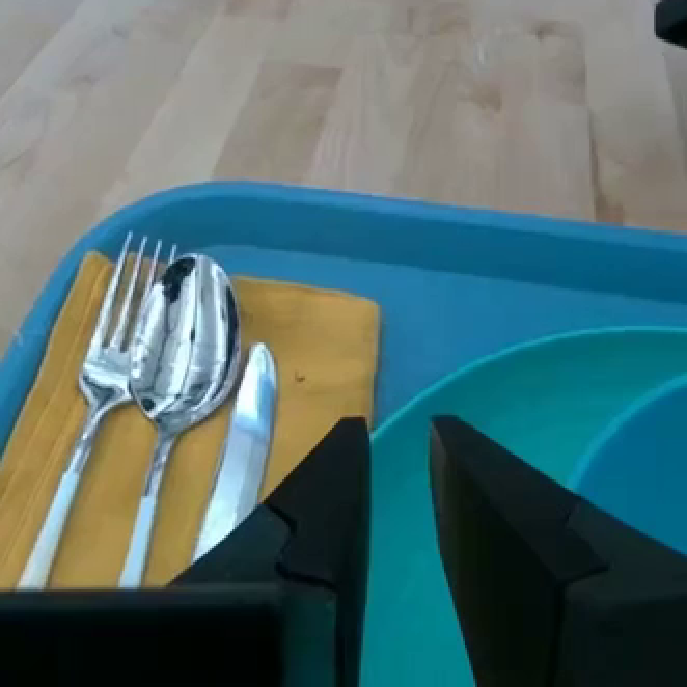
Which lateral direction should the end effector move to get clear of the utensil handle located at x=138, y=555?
Right.

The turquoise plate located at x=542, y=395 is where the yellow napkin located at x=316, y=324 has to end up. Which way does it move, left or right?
Right.

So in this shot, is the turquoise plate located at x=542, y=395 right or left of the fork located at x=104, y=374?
Right.

